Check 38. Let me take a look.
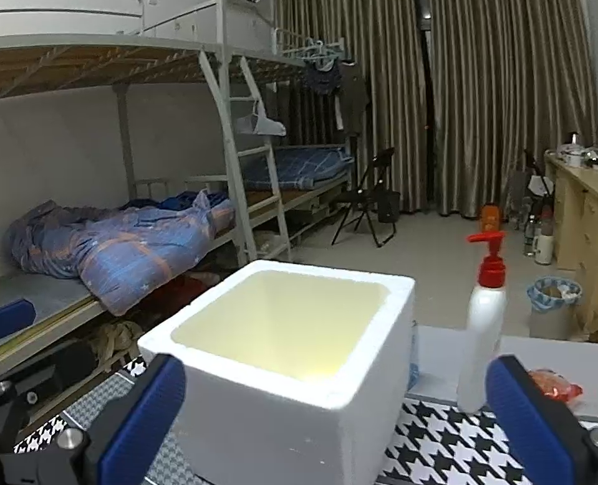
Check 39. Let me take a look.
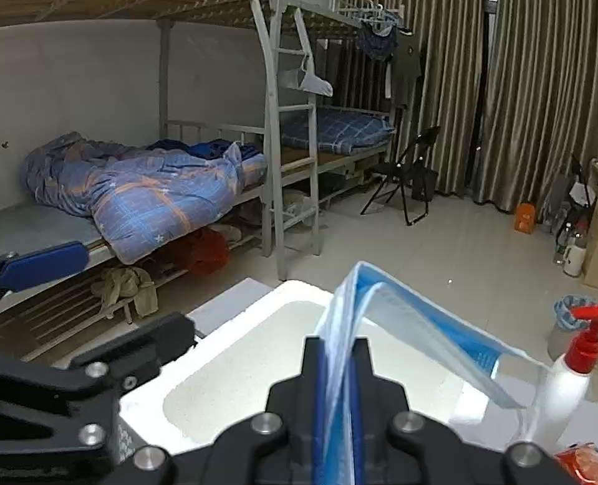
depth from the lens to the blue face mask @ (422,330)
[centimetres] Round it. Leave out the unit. 14
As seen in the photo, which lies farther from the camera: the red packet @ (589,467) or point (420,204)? point (420,204)
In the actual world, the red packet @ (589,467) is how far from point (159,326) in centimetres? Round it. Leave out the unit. 41
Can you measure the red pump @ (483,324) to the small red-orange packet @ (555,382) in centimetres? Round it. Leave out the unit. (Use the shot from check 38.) 14
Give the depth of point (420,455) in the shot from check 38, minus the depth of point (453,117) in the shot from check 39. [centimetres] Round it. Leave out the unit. -304
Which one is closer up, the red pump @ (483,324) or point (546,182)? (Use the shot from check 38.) red pump @ (483,324)
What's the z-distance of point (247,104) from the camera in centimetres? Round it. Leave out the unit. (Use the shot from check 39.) 315
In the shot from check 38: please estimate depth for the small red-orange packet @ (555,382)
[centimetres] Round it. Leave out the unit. 34
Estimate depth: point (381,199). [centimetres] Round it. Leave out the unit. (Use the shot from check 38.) 337
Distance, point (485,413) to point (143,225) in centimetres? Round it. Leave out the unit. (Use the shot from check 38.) 160
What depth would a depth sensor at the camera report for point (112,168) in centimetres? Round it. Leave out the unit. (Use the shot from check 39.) 151
